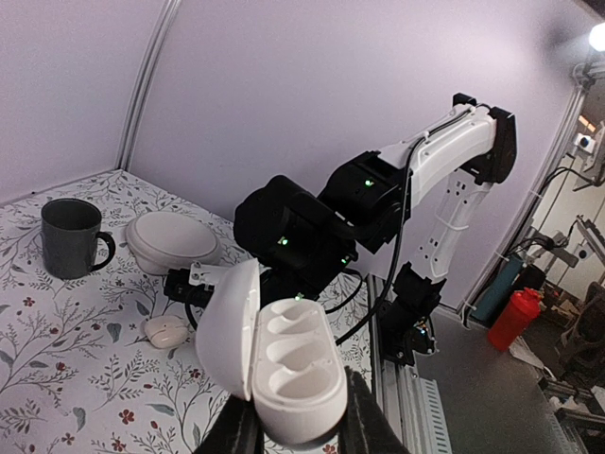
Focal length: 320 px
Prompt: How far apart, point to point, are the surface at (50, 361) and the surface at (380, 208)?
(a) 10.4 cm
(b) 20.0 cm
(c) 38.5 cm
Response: c

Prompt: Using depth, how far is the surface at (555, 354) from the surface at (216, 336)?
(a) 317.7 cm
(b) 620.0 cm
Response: a

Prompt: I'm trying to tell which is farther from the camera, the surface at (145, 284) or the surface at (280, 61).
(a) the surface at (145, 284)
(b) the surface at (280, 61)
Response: b

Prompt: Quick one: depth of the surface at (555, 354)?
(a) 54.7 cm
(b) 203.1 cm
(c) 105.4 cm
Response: b

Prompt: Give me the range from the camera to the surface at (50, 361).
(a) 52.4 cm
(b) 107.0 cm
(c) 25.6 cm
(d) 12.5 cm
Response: c

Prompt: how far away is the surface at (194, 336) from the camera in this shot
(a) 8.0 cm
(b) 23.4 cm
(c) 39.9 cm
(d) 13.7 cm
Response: c

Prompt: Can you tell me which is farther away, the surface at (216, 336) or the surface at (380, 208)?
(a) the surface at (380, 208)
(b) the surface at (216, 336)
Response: a

